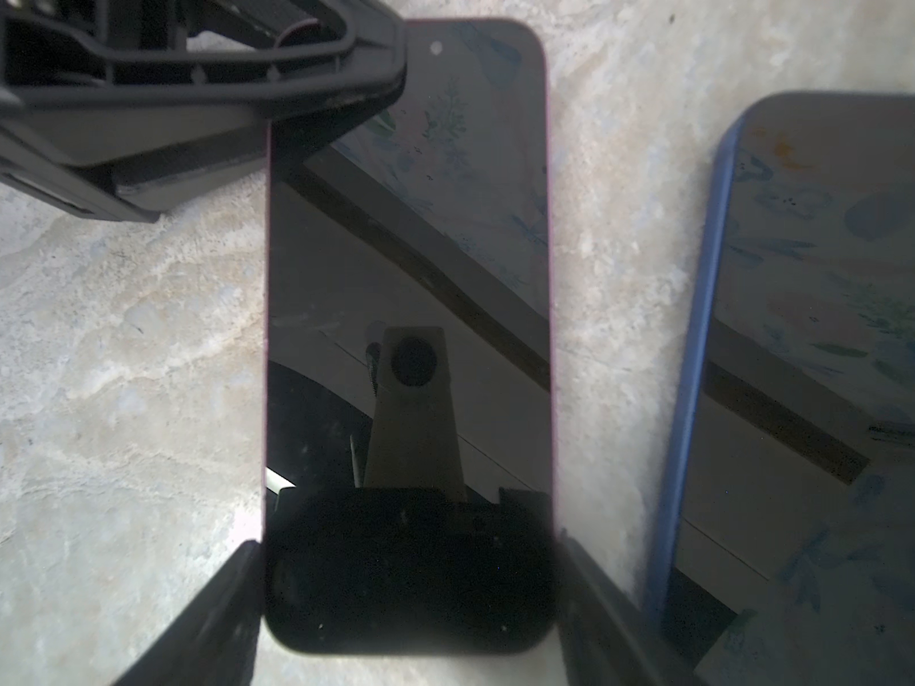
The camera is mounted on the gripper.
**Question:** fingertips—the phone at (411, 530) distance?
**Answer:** Around 9 millimetres

